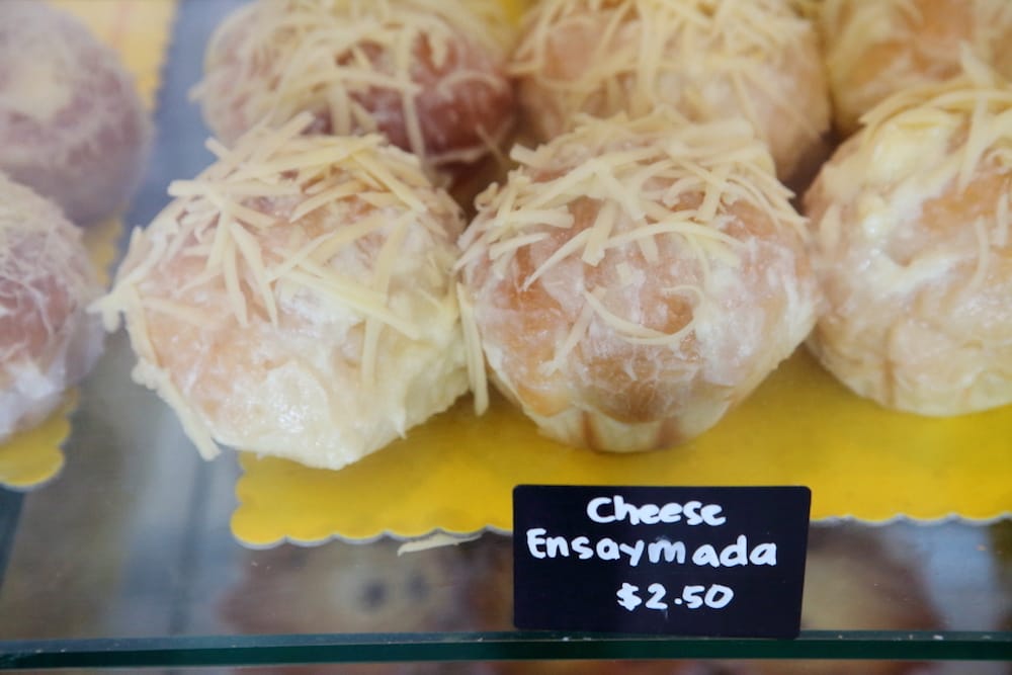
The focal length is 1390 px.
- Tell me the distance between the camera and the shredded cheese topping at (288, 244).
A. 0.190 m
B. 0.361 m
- B
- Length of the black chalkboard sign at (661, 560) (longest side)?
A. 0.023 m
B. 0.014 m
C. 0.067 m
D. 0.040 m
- C
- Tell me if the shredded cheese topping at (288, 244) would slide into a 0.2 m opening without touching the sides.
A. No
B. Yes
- B
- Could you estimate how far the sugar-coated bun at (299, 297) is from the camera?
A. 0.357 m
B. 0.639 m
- A
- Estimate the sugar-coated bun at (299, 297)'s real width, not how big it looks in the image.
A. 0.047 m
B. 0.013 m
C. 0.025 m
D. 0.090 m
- D
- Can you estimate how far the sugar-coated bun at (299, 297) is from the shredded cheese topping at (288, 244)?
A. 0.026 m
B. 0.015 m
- B
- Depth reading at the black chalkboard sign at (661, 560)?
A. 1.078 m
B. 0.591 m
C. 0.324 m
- C
